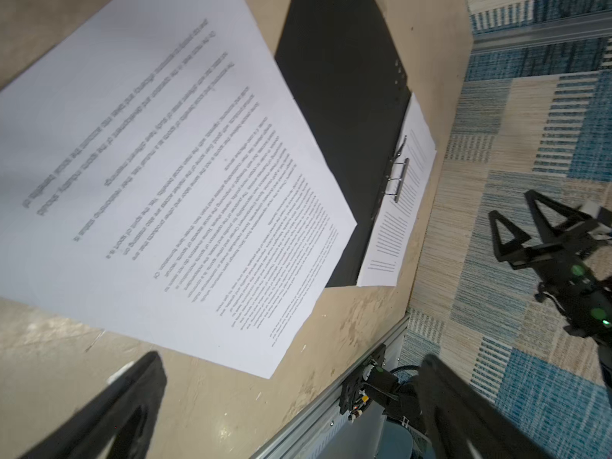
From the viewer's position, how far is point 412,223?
1.969ft

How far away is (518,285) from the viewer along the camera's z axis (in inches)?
26.05

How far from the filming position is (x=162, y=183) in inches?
6.20

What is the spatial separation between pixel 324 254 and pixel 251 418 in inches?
7.52

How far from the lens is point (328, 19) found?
23.5 cm

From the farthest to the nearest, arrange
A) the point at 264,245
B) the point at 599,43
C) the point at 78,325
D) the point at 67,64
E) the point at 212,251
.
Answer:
the point at 599,43
the point at 264,245
the point at 212,251
the point at 78,325
the point at 67,64

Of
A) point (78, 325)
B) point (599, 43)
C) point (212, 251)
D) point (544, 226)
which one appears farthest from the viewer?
point (599, 43)

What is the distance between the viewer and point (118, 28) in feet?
0.41

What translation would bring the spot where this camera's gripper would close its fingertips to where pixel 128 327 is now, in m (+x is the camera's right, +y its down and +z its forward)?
(-0.110, 0.011, 0.068)

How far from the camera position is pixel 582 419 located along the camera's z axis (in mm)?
602

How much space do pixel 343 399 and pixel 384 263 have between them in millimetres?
256

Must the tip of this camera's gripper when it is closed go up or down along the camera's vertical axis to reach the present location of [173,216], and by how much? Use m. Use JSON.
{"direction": "up", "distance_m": 0.056}

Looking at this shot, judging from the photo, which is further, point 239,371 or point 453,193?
point 453,193

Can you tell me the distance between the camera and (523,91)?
65.0cm

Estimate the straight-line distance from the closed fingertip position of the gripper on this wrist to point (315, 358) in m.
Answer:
0.32

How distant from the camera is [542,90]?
629 millimetres

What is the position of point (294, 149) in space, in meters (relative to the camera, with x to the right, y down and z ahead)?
(-0.012, -0.071, 0.239)

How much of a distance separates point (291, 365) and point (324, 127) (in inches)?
10.76

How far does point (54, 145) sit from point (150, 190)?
46 mm

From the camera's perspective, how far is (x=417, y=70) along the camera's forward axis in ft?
1.39

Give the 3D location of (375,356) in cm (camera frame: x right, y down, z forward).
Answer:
(15.7, 27.0, 60.0)

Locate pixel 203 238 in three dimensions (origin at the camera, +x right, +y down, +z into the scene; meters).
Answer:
(-0.077, 0.006, 0.189)

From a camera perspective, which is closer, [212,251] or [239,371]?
[212,251]

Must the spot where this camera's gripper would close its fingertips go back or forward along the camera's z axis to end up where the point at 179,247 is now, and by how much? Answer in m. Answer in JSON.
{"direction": "forward", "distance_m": 0.080}

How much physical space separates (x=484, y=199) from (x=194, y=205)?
2.510 ft

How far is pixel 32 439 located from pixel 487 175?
2.877 feet
